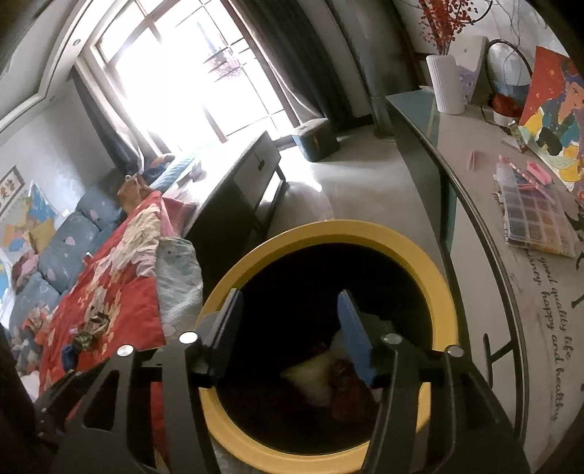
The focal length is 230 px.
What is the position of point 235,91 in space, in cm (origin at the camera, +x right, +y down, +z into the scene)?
(-54.7, -148.3, 183.7)

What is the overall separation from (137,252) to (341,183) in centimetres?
114.4

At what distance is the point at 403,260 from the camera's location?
19.6 centimetres

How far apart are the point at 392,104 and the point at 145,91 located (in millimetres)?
2675

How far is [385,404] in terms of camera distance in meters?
0.047

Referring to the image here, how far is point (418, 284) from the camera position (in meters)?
0.179

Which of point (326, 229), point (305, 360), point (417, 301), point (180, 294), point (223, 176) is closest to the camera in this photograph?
point (417, 301)

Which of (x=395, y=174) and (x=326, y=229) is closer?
(x=326, y=229)

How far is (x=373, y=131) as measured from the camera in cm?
155.3

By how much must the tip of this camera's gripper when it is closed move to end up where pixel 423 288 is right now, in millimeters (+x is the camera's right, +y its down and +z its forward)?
(116, 7, 40)

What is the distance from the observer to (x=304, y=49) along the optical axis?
119.2cm

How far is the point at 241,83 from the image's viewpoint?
69.52 inches

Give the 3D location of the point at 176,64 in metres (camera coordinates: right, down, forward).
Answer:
(-1.193, -1.834, 1.575)

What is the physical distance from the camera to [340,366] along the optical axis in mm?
316

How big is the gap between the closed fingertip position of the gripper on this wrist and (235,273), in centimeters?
17.0

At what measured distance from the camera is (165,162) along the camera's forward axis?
2.124m

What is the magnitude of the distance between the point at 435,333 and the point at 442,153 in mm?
429

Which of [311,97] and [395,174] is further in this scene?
[311,97]

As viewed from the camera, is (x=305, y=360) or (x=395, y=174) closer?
(x=305, y=360)

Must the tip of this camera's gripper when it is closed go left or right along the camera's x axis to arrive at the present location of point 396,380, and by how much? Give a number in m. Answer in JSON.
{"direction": "right", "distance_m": 0.032}

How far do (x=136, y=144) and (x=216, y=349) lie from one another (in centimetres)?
288.0

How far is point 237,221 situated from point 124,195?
605mm

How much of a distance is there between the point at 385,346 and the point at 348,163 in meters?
1.455

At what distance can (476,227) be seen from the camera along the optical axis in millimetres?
282

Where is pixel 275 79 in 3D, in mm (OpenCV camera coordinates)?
(-135, -1451, 1648)

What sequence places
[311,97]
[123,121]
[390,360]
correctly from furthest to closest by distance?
[123,121] → [311,97] → [390,360]

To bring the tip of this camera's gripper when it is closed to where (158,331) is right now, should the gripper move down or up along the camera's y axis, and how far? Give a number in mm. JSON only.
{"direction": "down", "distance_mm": 63}
